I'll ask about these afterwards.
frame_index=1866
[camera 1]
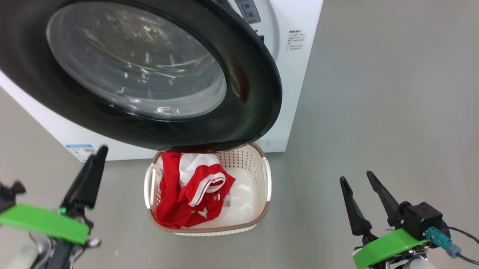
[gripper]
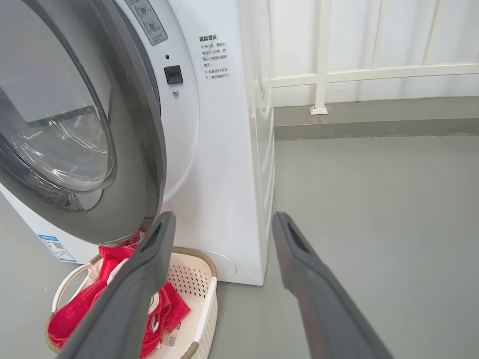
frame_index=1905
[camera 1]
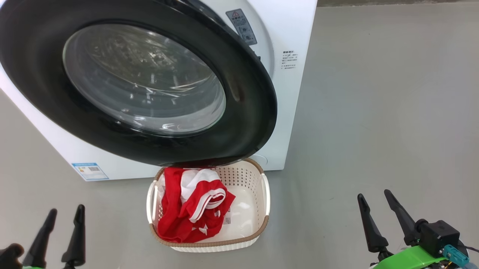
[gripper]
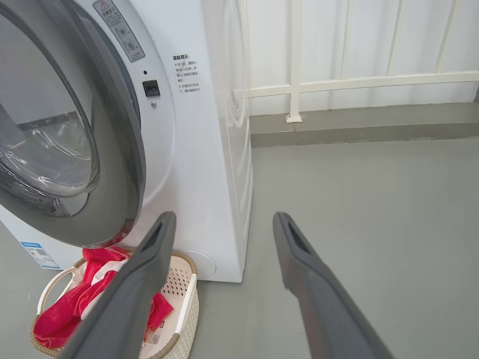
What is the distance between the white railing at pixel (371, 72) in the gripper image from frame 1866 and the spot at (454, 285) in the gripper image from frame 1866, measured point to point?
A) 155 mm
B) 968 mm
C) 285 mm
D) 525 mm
B
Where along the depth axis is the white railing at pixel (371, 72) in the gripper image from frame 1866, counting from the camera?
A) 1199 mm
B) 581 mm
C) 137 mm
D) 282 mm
A
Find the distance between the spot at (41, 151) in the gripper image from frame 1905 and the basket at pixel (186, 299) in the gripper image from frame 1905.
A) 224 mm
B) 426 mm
B
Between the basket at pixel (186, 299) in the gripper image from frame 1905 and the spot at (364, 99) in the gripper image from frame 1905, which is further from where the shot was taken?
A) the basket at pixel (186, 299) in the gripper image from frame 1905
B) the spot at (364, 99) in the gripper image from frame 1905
B
